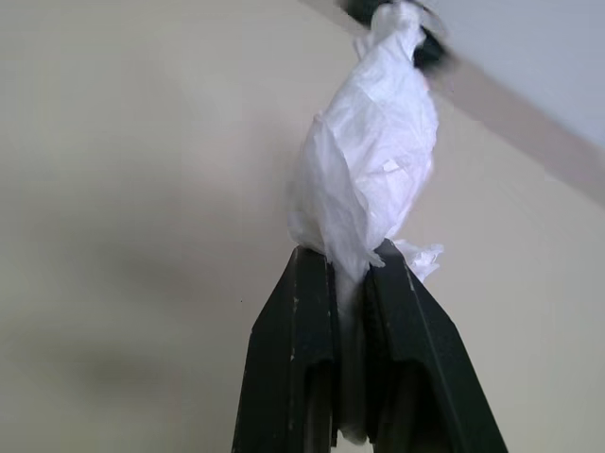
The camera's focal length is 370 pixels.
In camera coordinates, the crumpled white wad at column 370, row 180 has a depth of 7.9 cm.
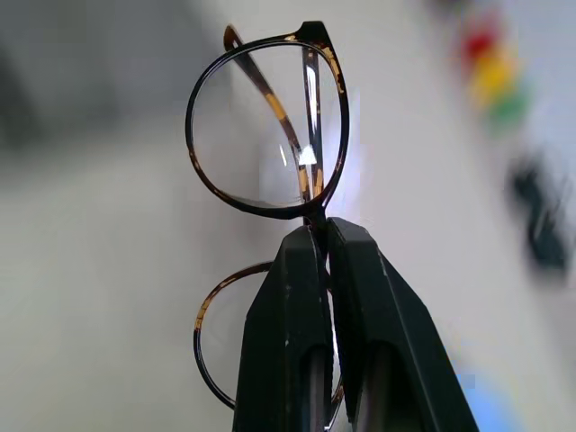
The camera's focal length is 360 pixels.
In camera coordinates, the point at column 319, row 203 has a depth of 11.1 cm.
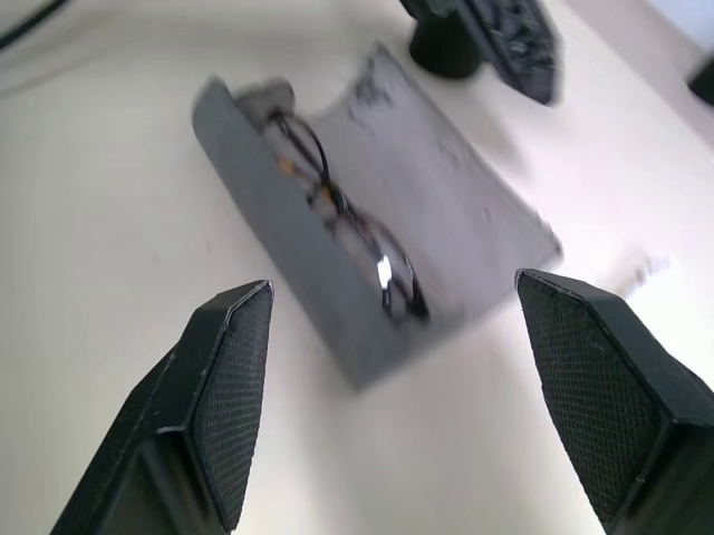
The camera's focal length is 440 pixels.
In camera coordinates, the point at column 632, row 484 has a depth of 6.2 cm.
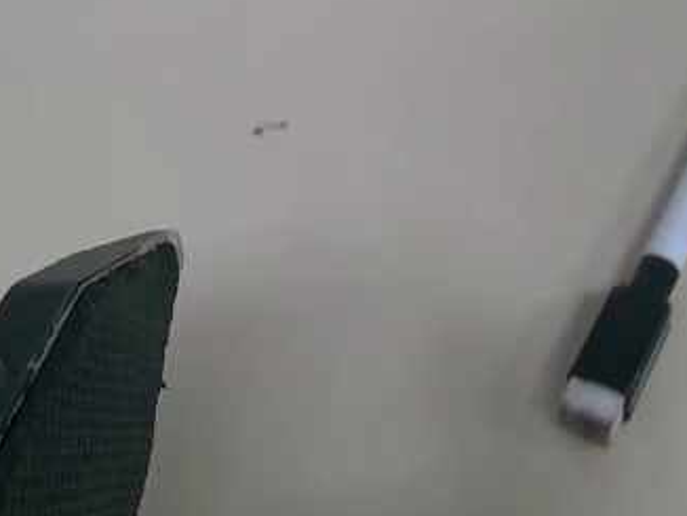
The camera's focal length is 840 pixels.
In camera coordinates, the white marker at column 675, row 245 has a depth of 16.6 cm.
